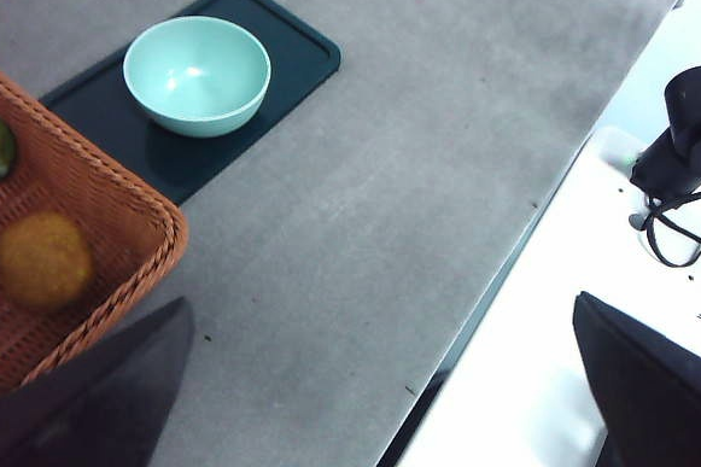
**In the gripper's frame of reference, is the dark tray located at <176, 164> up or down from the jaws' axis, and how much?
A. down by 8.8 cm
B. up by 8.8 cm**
A

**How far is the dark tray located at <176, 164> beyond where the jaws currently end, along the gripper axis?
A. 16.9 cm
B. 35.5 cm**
B

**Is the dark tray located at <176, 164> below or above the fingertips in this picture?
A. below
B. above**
B

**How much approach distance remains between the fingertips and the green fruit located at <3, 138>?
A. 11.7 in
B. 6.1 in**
A

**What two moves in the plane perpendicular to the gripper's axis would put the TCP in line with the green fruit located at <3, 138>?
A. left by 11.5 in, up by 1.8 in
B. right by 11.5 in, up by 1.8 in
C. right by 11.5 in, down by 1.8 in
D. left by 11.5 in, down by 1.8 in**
D

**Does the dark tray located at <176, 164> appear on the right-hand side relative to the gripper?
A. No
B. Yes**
A

